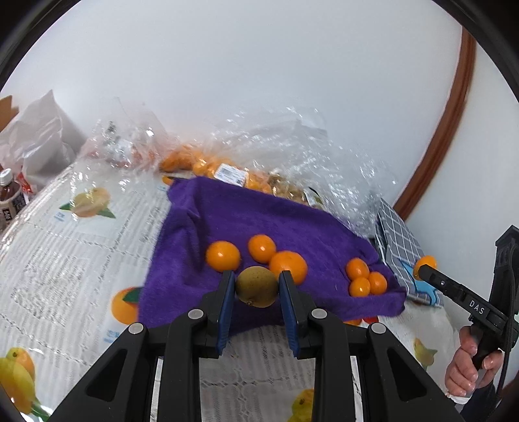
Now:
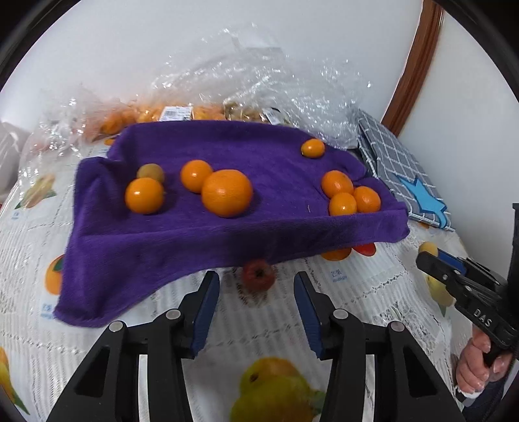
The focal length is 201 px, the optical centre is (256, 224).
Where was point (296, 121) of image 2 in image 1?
[329, 206]
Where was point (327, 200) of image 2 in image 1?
[348, 282]
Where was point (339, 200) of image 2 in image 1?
[358, 283]
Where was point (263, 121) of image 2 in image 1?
[303, 200]
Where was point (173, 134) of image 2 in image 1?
[233, 198]
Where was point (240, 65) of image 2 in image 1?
[291, 141]
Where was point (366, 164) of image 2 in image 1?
[378, 250]
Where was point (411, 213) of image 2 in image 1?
[408, 294]
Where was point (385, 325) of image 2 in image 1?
hidden
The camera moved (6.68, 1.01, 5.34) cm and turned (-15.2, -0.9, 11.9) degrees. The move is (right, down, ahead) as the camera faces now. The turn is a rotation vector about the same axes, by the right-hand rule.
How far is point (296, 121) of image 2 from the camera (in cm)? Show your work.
Match in image 1: (329, 206)
Lens distortion: too large to triangulate
Estimated depth ≈ 29.9 cm
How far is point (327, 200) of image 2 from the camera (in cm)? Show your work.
Match in image 1: (348, 282)
Lens distortion: too large to triangulate
Estimated depth ≈ 22.8 cm
